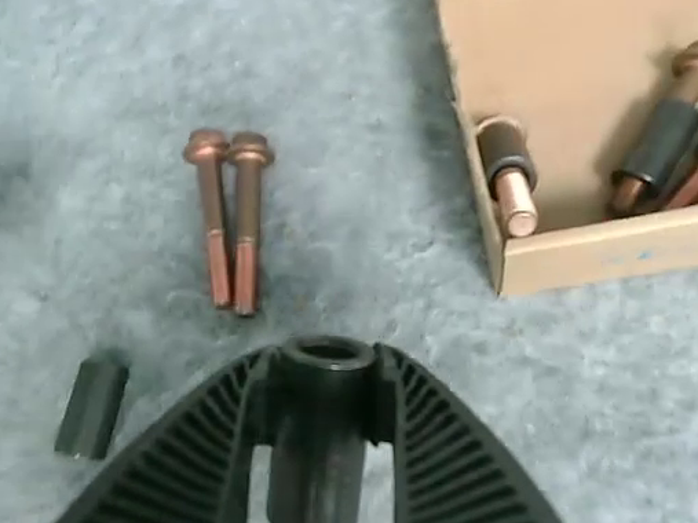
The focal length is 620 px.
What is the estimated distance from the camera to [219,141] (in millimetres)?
254

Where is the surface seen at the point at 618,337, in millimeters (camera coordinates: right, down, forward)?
(94, 26, 216)

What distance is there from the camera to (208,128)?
0.256 m

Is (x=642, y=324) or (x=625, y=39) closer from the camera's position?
(x=642, y=324)

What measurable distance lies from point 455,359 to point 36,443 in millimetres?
164

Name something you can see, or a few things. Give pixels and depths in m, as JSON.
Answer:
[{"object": "upright sleeve", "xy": [315, 467], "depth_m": 0.118}]

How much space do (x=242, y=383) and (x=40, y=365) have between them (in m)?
0.175

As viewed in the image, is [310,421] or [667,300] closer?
[310,421]

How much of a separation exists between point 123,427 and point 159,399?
0.053ft

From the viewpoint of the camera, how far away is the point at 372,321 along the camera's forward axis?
0.234 m

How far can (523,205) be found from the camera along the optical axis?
0.195 metres

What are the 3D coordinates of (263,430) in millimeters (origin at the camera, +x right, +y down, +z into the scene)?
(-16, 32, 118)

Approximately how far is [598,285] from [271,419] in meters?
0.148

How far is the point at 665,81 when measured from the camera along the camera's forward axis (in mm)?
241

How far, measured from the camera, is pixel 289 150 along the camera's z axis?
0.267 meters

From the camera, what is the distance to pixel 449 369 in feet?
0.732

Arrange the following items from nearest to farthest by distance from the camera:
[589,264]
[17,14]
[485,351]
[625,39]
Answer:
[589,264] < [485,351] < [625,39] < [17,14]

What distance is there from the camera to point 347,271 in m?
0.243
